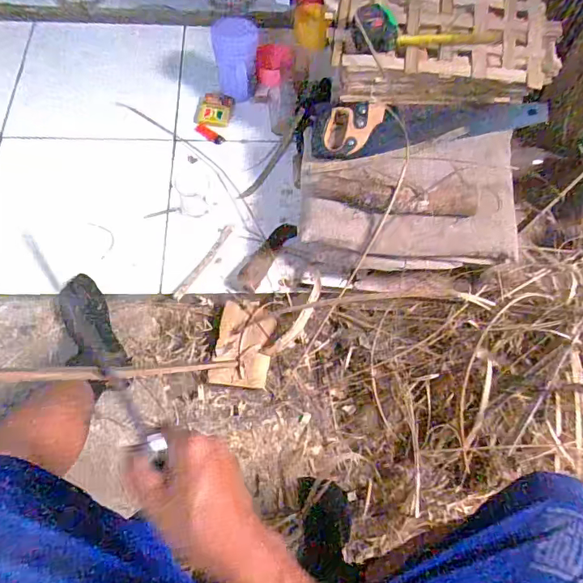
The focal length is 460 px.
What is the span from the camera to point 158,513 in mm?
358

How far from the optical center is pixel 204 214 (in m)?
1.011

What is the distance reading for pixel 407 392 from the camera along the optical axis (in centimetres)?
84.5

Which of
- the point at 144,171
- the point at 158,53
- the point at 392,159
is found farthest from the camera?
the point at 158,53

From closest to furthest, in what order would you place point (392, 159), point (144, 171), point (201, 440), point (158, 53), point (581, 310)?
point (201, 440) → point (581, 310) → point (392, 159) → point (144, 171) → point (158, 53)

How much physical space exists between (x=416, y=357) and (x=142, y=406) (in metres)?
0.531

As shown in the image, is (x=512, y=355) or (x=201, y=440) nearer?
(x=201, y=440)

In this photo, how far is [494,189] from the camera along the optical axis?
831 millimetres

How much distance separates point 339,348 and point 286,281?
0.173 metres

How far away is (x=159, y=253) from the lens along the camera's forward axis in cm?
97.9

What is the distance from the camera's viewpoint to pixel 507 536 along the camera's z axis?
0.488 meters

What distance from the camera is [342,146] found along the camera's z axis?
0.914 m

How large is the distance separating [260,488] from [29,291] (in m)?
0.606

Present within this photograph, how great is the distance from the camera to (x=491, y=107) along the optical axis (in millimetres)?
859

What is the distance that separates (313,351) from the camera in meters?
0.925

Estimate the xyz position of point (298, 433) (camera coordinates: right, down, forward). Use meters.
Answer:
(0.013, 0.272, 0.888)

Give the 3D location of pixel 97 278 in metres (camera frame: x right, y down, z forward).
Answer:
(-0.390, -0.027, 0.935)

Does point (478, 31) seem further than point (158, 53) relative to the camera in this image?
No

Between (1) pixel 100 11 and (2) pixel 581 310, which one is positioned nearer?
(2) pixel 581 310

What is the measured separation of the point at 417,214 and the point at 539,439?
1.401ft

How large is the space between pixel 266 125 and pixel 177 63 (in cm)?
29.1

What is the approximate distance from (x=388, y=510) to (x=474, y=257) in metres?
0.471

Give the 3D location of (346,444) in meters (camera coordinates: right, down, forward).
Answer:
(0.102, 0.284, 0.865)
